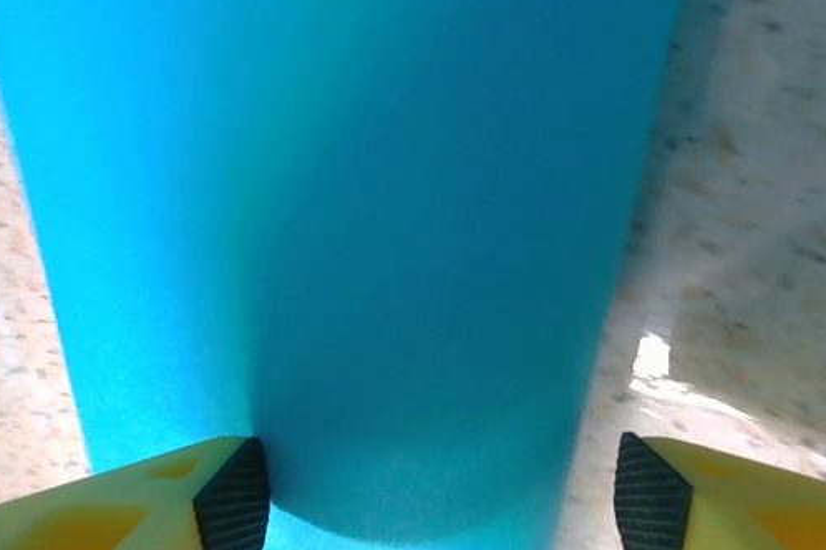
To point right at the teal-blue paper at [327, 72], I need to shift 2 centimetres left and 5 centimetres up.
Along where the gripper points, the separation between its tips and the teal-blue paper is 2 centimetres.
